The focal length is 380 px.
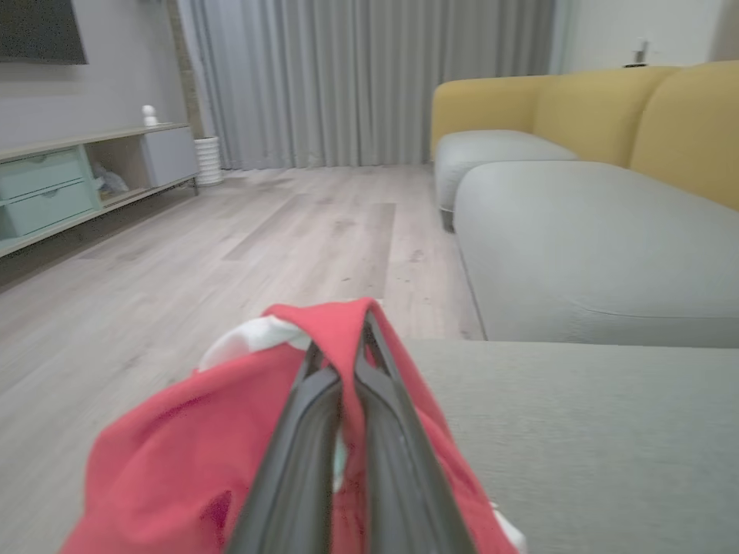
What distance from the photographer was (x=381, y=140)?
347.1cm

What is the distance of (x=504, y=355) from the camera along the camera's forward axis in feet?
1.256

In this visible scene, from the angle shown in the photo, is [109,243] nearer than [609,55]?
Yes

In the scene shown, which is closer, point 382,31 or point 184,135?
point 184,135

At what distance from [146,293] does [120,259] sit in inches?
18.46

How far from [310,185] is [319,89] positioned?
3.494 ft

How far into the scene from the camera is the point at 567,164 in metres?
1.354

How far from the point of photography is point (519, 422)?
0.297m

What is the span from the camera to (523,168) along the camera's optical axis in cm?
130.3

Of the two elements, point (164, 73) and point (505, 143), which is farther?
point (164, 73)

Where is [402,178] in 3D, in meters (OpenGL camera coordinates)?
(0.257, 0.766, -2.967)

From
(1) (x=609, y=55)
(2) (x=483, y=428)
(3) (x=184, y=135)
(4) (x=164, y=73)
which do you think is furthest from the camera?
(4) (x=164, y=73)

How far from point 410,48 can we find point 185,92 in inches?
71.63

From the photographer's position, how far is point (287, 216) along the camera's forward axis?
2.133 metres

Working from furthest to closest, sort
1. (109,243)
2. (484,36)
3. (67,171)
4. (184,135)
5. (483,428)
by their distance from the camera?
(484,36) → (184,135) → (109,243) → (67,171) → (483,428)

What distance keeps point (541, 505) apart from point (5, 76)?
8.249 ft

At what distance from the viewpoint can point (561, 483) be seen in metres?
0.246

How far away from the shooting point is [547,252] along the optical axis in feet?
2.262

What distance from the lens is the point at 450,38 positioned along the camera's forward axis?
3.100 m

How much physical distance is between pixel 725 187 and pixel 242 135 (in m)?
3.489

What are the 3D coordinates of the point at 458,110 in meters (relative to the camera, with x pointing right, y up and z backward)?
(0.612, 1.152, -2.673)

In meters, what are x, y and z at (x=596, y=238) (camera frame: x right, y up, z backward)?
(0.405, 0.068, -0.693)

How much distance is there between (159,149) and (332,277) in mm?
1609
